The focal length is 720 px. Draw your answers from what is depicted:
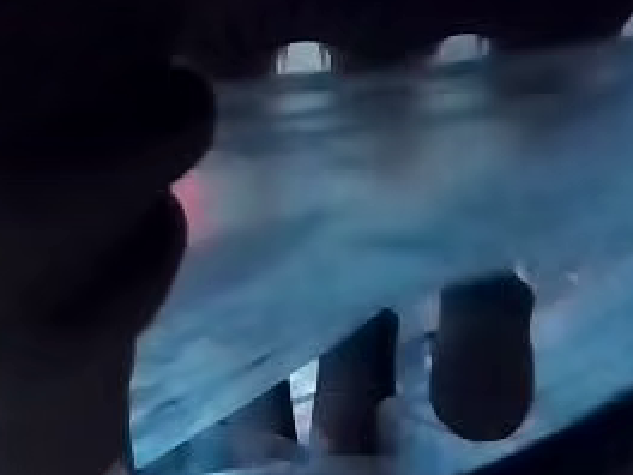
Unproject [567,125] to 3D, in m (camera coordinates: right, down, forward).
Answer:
(0.031, -0.013, 0.097)

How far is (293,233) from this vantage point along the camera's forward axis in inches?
3.86

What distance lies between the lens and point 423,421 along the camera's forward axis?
0.502 ft

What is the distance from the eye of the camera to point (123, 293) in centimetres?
6.1

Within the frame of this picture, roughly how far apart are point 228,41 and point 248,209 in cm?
3.1

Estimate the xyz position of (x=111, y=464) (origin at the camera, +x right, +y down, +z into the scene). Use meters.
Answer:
(-0.022, 0.024, 0.074)

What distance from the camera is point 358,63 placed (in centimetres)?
8.1

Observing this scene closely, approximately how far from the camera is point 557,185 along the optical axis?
10.0 cm

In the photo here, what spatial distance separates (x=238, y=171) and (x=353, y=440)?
80 mm

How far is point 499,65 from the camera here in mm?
94

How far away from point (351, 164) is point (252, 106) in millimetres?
15

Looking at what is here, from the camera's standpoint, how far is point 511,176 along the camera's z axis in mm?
98

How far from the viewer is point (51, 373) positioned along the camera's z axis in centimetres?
6.1

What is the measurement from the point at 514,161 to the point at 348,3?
0.040 metres

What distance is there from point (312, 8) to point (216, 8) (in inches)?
0.41

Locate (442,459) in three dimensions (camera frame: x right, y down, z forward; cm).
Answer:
(2.7, 4.7, 15.2)

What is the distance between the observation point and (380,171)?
0.313 ft
